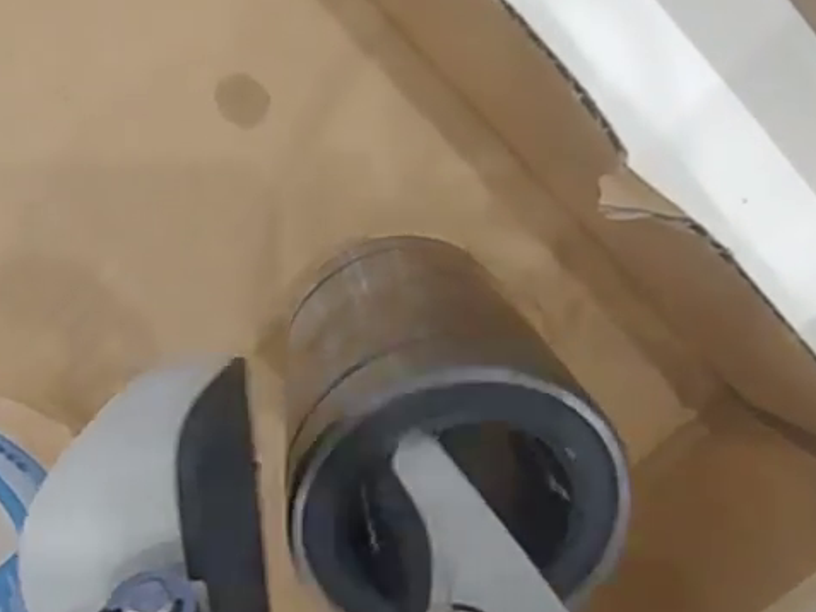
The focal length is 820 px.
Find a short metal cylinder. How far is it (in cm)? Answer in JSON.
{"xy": [404, 339], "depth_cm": 12.6}
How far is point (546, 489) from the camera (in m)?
0.13
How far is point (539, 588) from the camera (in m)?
0.10
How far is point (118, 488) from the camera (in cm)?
11.3
